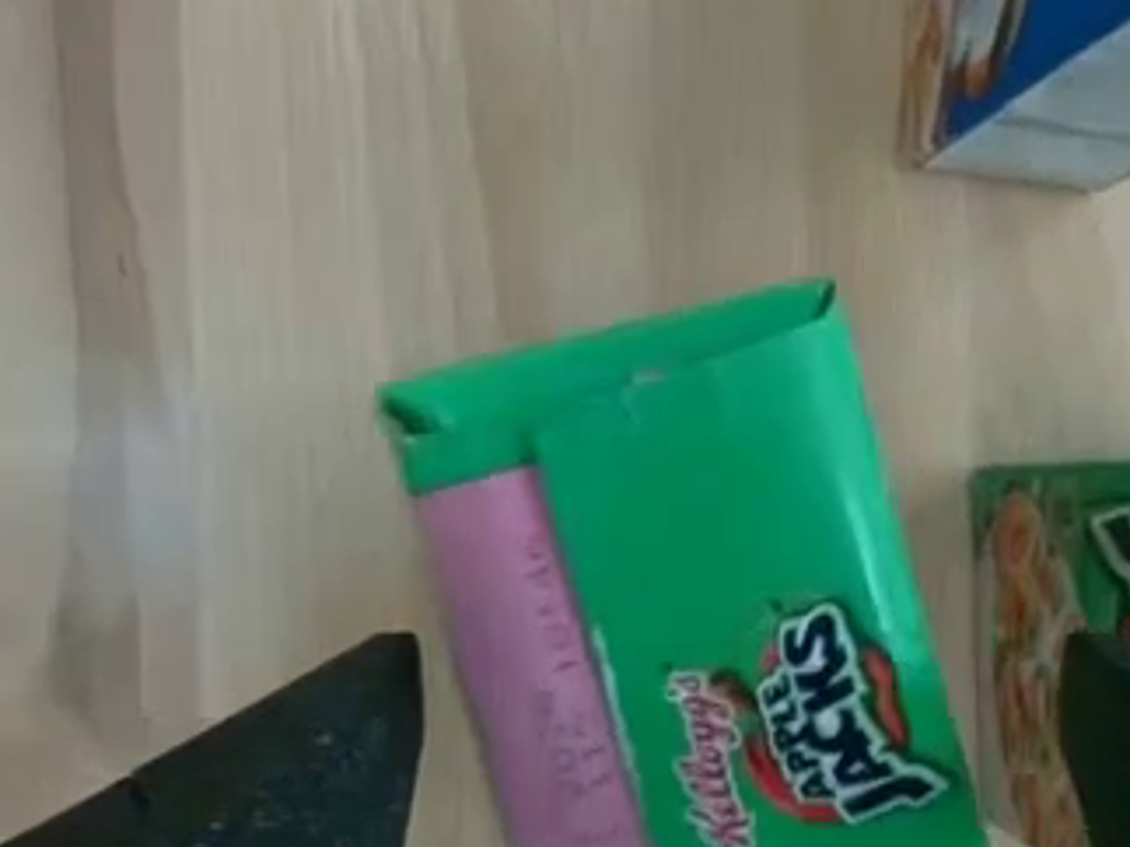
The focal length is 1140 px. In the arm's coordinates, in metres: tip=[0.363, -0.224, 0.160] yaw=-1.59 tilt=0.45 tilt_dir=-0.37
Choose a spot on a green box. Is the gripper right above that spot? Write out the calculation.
Green box: at (722, 754)
Where the gripper would land: (773, 691)
Error right in the picture ≈ -0.007 m
Error up in the picture ≈ -0.004 m
Picture right, in the arm's axes = (cos(yaw), sin(yaw)) = (cos(-1.59), sin(-1.59)) = (-0.019, -1.000)
Picture up, in the arm's axes = (-sin(yaw), cos(yaw)) = (1.000, -0.019)
Move = error right × picture right + error up × picture up = -0.007 × (-0.019, -1.000) + (-0.004) × (1.000, -0.019) = (-0.004, 0.007) m
Target = tip + move = (0.363, -0.224) + (-0.004, 0.007) = (0.359, -0.217) m
Distance to move = √((-0.004)² + 0.007²) = 0.008 m
Lined up (within 0.02 m)? 0.008 < 0.02, so yes
